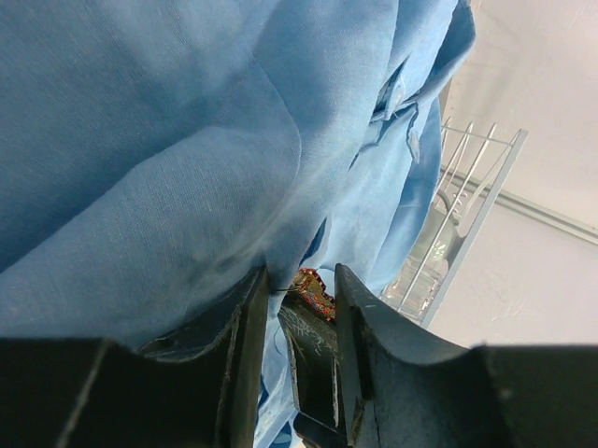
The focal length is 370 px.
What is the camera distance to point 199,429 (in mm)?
60

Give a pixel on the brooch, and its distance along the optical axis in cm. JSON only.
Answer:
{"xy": [317, 292], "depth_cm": 15.2}

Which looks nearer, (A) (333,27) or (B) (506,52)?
(A) (333,27)

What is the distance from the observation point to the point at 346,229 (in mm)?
283

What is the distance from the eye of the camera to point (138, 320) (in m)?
0.089

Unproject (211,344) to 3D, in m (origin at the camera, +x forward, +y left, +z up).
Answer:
(0.071, 0.018, -0.023)

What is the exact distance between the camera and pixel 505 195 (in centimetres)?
85.2

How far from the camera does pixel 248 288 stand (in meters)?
0.114

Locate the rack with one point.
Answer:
(458, 206)

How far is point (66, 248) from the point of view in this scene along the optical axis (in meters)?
0.073

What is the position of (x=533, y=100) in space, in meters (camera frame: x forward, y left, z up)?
(0.504, -0.319, 0.175)

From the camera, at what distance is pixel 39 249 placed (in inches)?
2.81

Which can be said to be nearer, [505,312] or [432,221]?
[432,221]

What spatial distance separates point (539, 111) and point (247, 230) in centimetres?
56.8

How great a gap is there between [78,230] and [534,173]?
0.795 metres

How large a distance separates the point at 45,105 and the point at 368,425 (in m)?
0.085

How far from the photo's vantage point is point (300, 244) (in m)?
0.138

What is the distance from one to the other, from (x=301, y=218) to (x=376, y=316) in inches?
2.06

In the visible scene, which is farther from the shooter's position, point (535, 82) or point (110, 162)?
point (535, 82)
